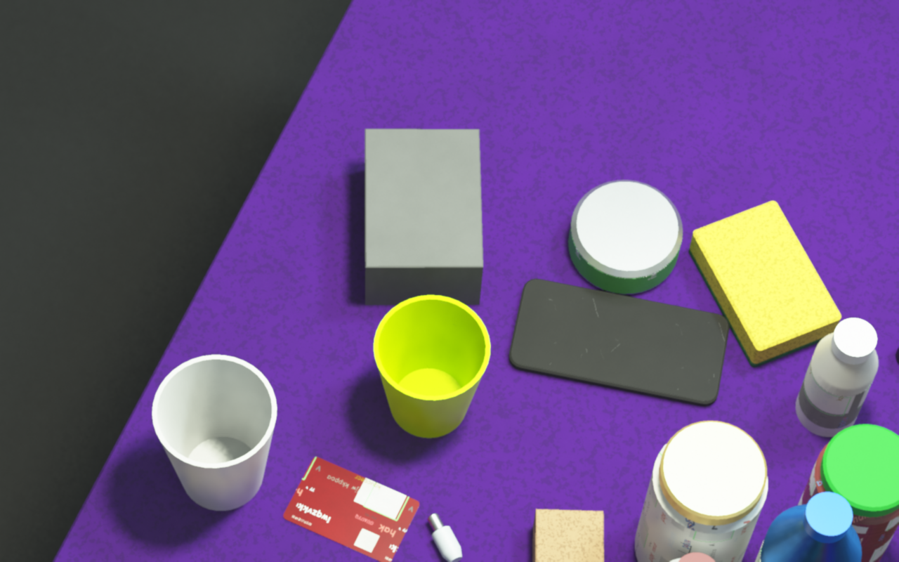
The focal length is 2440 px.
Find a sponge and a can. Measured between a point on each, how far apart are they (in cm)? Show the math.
Sponge: pixel (763, 284), depth ~ 183.0 cm
Can: pixel (625, 237), depth ~ 184.2 cm
Offset across the image ~ 10.9 cm
Depth offset = 184.2 - 183.0 = 1.2 cm
Total distance = sqrt(offset across the image**2 + depth offset**2) = sqrt(10.9**2 + 1.2**2) = 11.0 cm
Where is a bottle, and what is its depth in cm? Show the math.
Position in the image: (838, 378)
Edges: (809, 365), (869, 389)
Size in the image = sqrt((869 - 809)**2 + (389 - 365)**2) = 65 px
Real size ~ 4.5 cm
Distance from the camera = focal length * real size / size in the image = 2440 * 4.5 / 65 = 168.9 cm
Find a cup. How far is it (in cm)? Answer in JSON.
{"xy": [216, 428], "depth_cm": 177.8}
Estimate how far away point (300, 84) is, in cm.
297.7
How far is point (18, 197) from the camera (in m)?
2.89
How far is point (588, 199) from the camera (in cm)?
185.6
